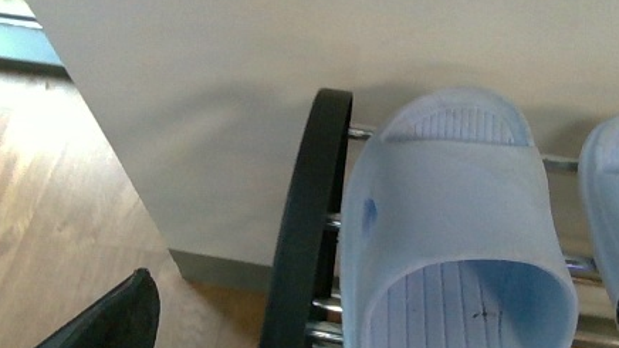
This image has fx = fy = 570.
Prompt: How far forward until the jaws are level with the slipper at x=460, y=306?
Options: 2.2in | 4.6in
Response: 4.6in

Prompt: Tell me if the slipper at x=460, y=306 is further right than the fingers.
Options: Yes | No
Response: Yes

